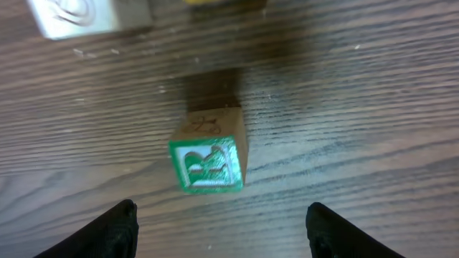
Input: Compared with the jaws, is the white cube located at <75, 16> on the left or the right?
Output: Hmm, left.
Input: In the robot's wrist image, does the tool tip move up or down to aim at the white cube located at <75, 16>?
Output: Up, toward the white cube located at <75, 16>.
Input: to reach the green-marked cube located at <208, 159> the gripper should move how much each direction in its frame
Measure in m. No need to be exact.
Output: 0.01 m left, 0.02 m up and 0.01 m forward.
